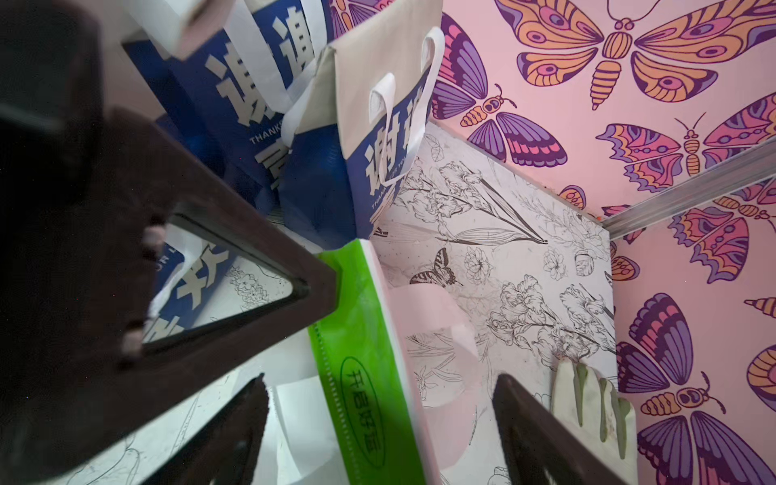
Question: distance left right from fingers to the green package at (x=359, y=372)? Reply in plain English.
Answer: That's 0.9 cm to the left.

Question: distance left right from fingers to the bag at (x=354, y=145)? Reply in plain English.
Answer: That's 2.4 cm to the left.

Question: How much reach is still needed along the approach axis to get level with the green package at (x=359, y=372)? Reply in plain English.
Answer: 1.0 cm forward.

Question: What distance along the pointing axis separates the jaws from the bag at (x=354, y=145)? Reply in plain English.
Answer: Estimated 16.9 cm.

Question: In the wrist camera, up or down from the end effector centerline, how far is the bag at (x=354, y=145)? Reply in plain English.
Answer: Around 5.1 cm up, I think.

